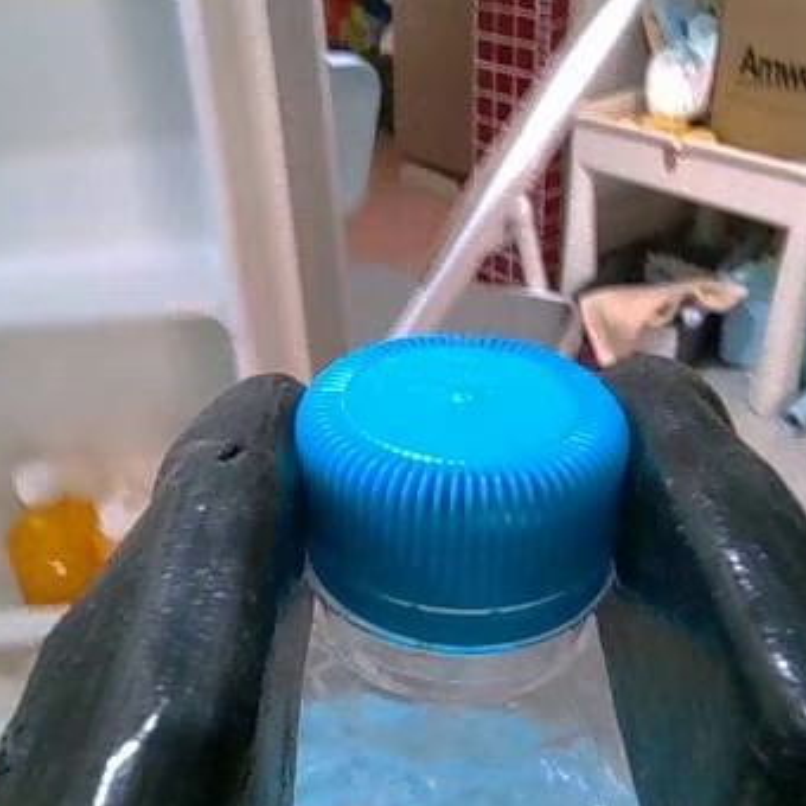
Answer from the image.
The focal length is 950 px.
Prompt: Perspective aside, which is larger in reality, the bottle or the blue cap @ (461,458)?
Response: the bottle

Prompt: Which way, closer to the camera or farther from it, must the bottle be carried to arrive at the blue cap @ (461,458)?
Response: closer

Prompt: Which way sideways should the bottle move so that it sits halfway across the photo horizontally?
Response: right

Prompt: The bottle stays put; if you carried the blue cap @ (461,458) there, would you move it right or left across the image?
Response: left

